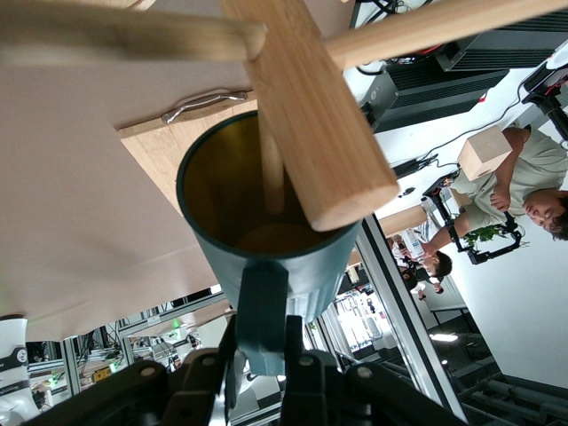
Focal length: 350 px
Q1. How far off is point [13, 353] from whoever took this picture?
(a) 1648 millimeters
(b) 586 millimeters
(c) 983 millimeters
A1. c

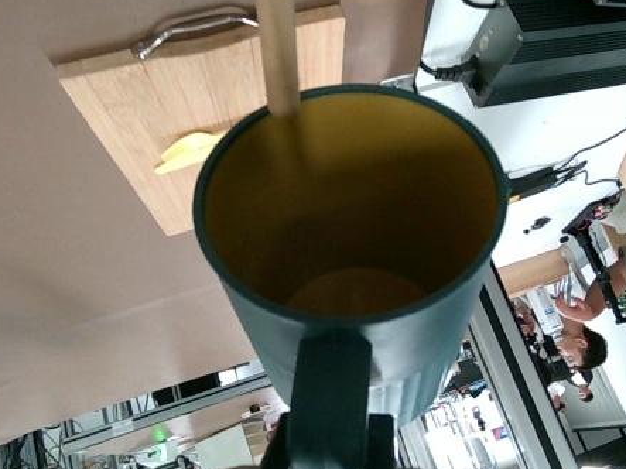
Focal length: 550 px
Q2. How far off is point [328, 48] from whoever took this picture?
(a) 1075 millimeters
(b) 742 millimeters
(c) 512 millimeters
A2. c

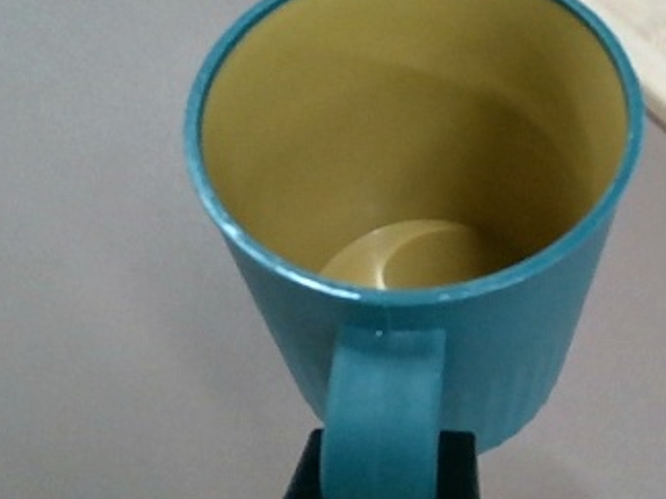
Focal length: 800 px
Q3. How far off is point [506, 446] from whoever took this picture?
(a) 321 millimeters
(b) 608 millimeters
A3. a

